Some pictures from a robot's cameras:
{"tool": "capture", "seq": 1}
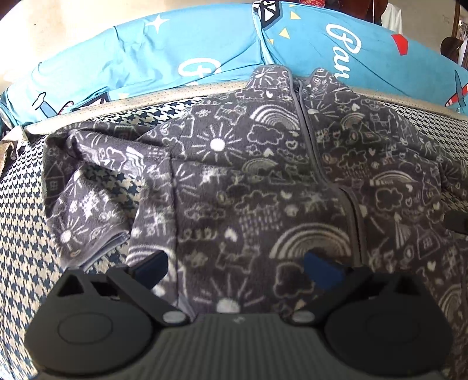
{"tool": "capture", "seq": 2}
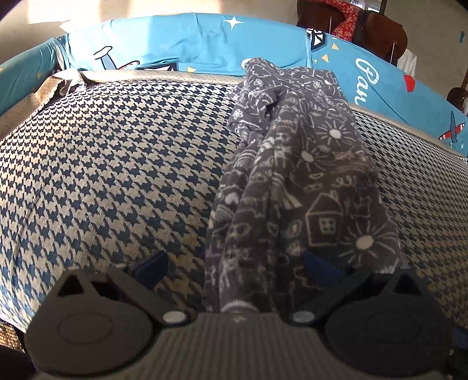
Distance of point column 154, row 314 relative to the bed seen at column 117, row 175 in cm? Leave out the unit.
21.9
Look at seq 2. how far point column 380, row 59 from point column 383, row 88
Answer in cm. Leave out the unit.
9.3
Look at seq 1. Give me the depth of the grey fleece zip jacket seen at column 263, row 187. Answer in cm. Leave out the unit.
20.0
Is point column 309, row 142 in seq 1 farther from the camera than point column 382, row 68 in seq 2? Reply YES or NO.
NO
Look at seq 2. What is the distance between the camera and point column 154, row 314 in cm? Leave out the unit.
6.0
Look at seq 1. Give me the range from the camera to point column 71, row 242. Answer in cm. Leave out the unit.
19.1
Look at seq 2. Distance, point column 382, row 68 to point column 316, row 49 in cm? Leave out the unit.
21.0
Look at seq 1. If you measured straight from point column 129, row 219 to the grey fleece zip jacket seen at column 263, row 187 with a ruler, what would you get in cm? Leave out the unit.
14.7
